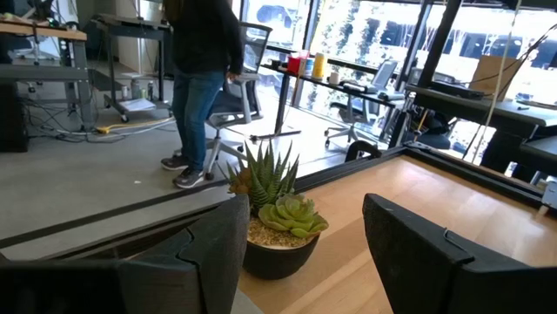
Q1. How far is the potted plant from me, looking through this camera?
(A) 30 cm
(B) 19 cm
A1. (A)

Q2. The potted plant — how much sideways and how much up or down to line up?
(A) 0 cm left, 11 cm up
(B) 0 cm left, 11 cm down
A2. (B)

